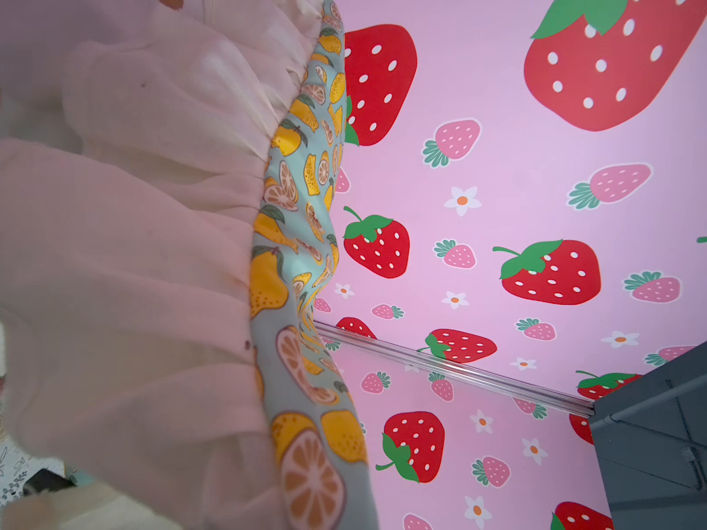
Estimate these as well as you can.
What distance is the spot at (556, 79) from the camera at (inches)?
17.7 inches.

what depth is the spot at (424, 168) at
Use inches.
22.8 inches.

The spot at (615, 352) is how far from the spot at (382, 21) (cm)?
83.2 centimetres.

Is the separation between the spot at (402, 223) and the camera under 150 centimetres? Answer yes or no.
Yes.

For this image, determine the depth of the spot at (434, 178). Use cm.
58.8 centimetres.

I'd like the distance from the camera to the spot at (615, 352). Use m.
0.764 metres.

